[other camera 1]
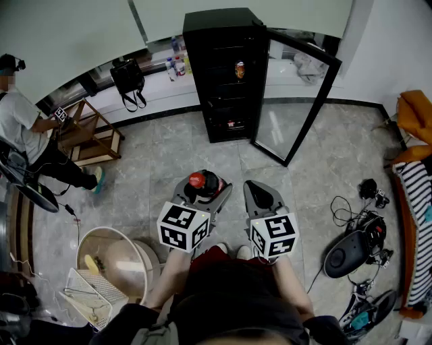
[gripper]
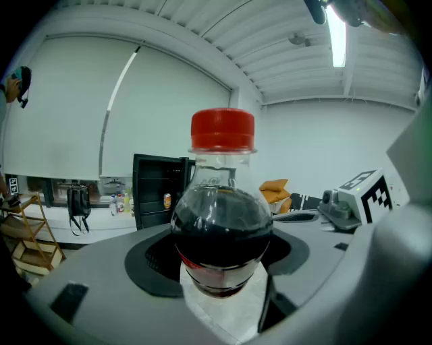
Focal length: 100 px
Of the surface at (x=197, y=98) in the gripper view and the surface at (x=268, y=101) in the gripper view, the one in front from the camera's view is the surface at (x=197, y=98) in the gripper view.
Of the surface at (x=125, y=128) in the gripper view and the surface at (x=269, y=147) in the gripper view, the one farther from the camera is the surface at (x=269, y=147) in the gripper view.
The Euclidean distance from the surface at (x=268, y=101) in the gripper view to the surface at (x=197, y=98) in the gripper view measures 1.74 metres.
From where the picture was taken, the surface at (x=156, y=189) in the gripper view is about 0.91 metres away.
